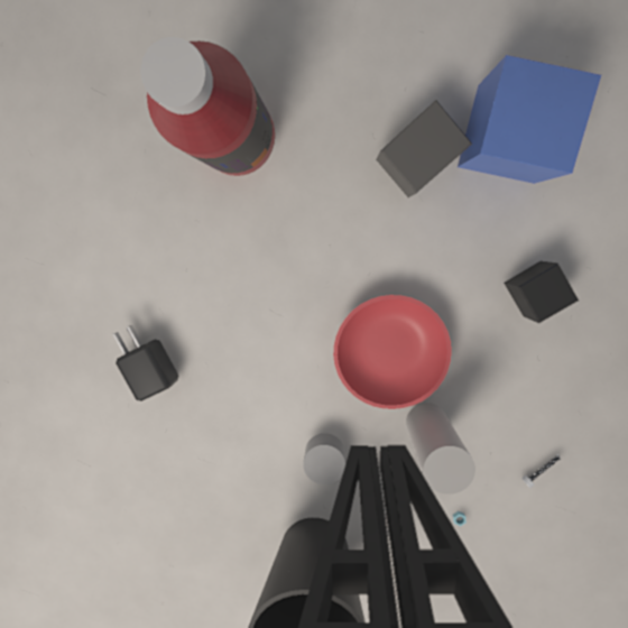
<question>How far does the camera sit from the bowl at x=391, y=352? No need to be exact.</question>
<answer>Roughly 14 inches.</answer>
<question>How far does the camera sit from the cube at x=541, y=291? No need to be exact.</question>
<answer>Roughly 13 inches.</answer>
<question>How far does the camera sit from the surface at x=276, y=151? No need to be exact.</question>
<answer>Roughly 14 inches.</answer>
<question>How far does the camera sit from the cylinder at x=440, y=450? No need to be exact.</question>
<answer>Roughly 12 inches.</answer>
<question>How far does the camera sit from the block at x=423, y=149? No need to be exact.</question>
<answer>Roughly 12 inches.</answer>
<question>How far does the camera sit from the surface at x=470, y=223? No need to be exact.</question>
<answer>Roughly 14 inches.</answer>
